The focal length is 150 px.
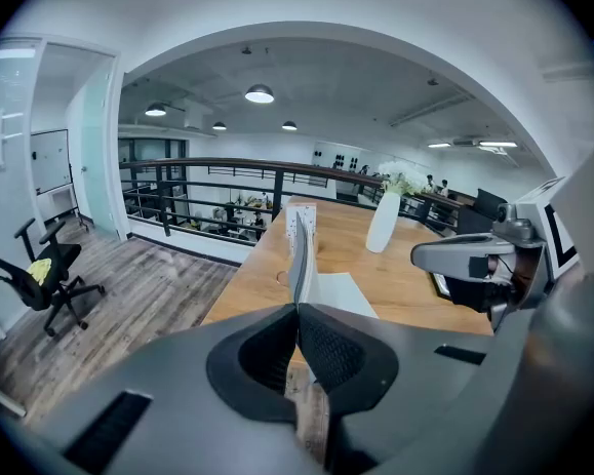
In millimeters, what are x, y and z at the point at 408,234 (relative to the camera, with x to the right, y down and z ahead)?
(605, -12, 738)

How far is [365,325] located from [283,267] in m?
0.32

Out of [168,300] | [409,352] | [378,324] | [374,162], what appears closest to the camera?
[409,352]

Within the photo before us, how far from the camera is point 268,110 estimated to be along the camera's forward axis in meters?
4.47

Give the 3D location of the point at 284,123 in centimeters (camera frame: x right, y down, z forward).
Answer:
(-43.2, -409.9, 478.0)

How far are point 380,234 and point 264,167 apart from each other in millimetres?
994

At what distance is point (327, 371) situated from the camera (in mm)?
73

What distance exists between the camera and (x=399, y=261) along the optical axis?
47.9cm

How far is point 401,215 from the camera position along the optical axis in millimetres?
1145

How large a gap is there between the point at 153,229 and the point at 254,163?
1723 mm

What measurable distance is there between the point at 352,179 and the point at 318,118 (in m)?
5.22

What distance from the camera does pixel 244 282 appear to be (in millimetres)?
311

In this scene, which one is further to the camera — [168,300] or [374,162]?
[374,162]

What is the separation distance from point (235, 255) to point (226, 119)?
20.072 ft

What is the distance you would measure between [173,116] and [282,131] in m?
3.70

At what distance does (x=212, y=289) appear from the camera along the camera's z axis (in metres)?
1.16

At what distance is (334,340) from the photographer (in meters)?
0.07

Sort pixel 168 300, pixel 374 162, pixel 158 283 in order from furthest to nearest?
pixel 374 162, pixel 158 283, pixel 168 300

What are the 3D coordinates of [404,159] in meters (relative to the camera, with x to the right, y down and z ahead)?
(4.447, -3.161, 5.207)

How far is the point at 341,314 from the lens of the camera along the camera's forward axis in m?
0.09

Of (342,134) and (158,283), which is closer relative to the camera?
(158,283)

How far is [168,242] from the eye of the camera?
1505mm

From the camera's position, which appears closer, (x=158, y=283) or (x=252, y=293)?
(x=252, y=293)
